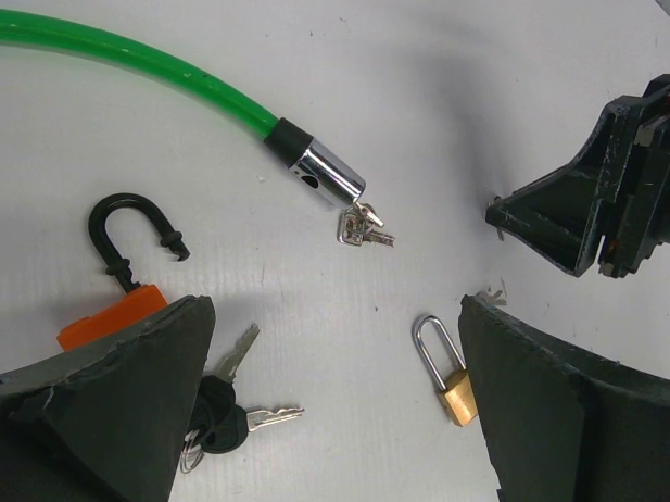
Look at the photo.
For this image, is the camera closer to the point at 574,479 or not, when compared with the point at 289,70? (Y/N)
Y

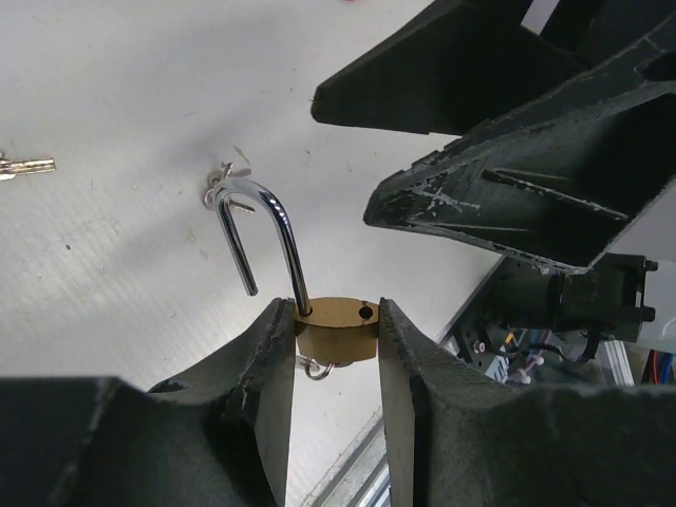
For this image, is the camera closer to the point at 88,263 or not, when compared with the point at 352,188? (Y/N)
Y

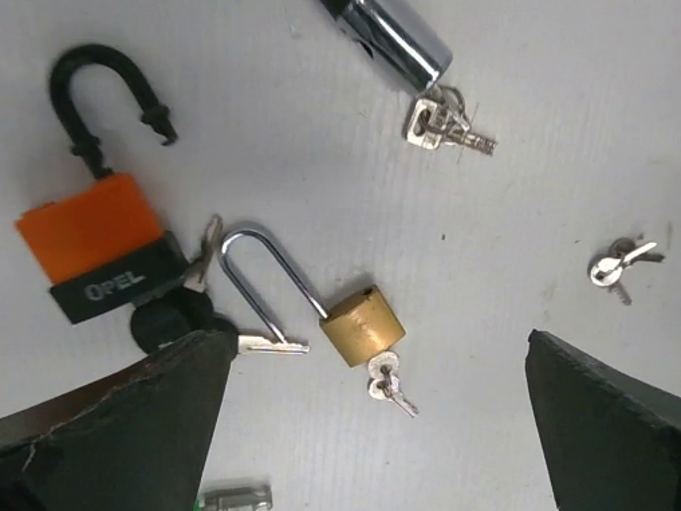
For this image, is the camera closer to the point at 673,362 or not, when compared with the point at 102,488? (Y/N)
N

